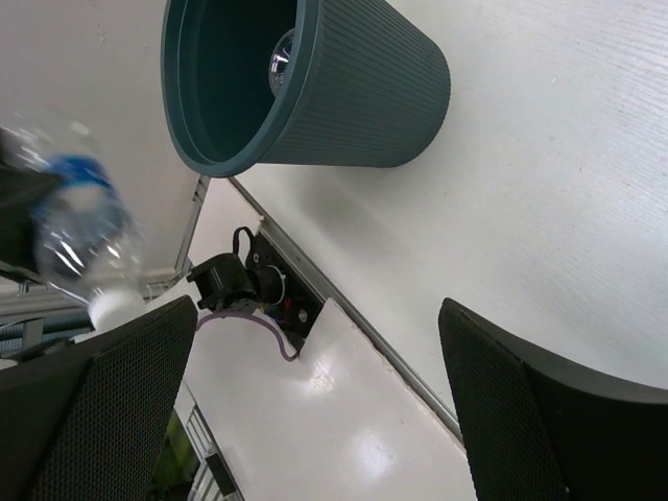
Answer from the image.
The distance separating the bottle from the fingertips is 9.3 inches.
